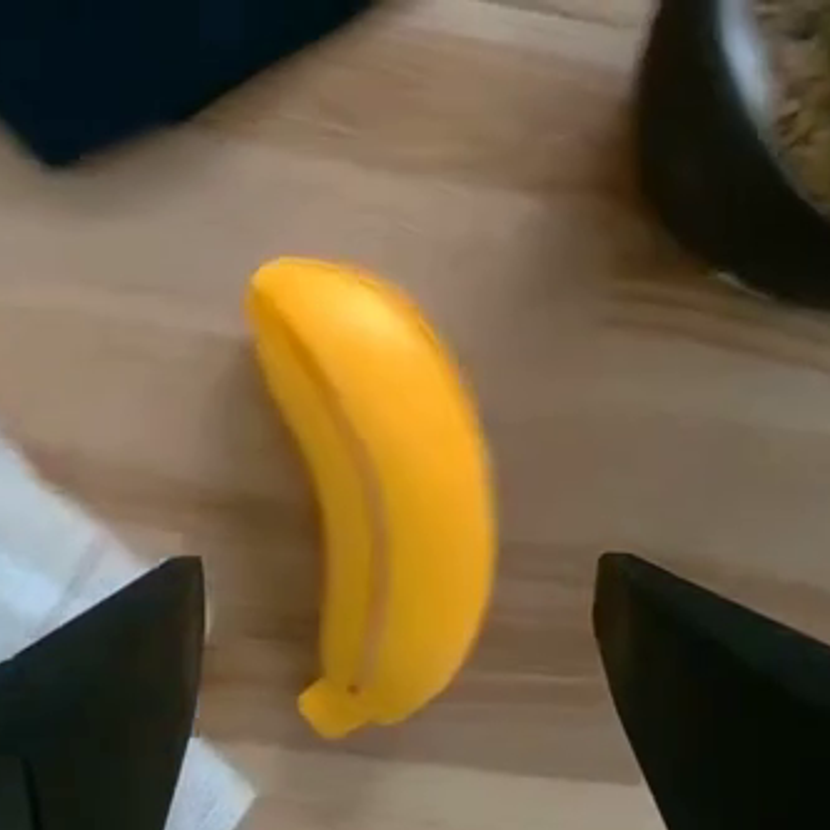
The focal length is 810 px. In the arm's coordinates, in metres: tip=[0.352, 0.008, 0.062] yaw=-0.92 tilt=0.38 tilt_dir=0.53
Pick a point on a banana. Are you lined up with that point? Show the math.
Banana: at (380, 487)
Where the gripper would land: (380, 555)
Offset right in the image ≈ 0.000 m
Offset up in the image ≈ 0.013 m
Image right, in the arm's axes = (cos(yaw), sin(yaw)) = (cos(-0.92), sin(-0.92)) = (0.606, -0.796)
Image up, in the arm's axes = (-sin(yaw), cos(yaw)) = (0.796, 0.606)
Move = offset right × image right + offset up × image up = 0.000 × (0.606, -0.796) + 0.013 × (0.796, 0.606) = (0.010, 0.008) m
New position = tip + move = (0.352, 0.008) + (0.010, 0.008) = (0.362, 0.016) m
Distance to move = √(0.010² + 0.008²) = 0.013 m
Lined up (within 0.02 m)? 0.013 < 0.02, so yes
